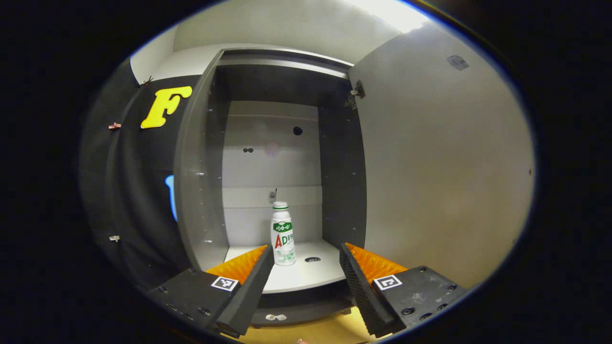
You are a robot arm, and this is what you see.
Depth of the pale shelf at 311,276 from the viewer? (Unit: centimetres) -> 31 cm
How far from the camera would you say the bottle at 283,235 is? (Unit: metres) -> 0.36 m
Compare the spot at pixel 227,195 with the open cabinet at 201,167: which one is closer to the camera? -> the open cabinet at 201,167
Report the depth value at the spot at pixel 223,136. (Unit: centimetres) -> 46 cm
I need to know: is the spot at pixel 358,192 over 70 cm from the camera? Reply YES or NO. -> NO
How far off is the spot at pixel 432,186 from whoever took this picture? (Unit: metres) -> 0.16 m
